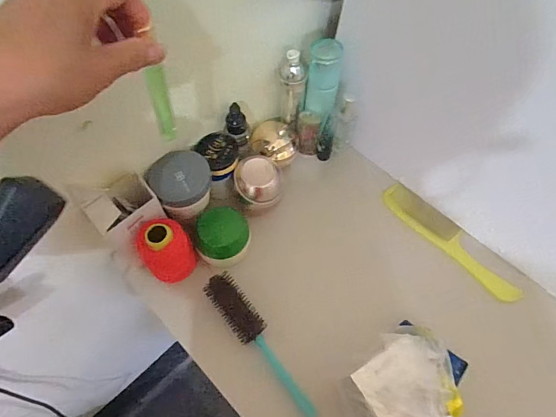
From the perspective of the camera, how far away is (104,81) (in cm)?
23.1

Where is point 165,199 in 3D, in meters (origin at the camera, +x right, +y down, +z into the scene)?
(-0.136, -0.011, 0.441)

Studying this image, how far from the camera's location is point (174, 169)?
45.4cm

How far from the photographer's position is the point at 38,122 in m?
0.324

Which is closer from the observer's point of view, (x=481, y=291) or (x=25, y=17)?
(x=25, y=17)

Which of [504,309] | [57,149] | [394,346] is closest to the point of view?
[57,149]

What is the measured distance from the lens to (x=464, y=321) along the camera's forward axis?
0.486 metres

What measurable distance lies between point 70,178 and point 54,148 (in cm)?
4.0

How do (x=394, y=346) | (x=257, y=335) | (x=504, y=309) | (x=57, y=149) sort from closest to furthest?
(x=57, y=149) < (x=394, y=346) < (x=257, y=335) < (x=504, y=309)

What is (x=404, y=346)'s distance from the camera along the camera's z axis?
15.46 inches

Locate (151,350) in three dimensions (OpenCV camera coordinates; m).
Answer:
(-0.317, 0.355, 0.915)

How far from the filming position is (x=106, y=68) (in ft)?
0.752

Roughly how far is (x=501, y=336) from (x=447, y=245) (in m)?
0.127

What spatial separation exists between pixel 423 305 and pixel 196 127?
0.378 meters

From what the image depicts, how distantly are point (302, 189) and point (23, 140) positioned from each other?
14.40 inches

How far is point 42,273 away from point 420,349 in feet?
1.478

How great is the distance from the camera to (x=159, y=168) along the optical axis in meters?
0.449

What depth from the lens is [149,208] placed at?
0.433 meters

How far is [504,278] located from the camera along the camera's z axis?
50.5cm

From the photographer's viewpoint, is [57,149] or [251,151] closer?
[57,149]

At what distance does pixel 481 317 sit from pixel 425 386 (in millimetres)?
165

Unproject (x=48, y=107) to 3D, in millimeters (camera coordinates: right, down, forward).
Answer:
(-134, -59, 211)
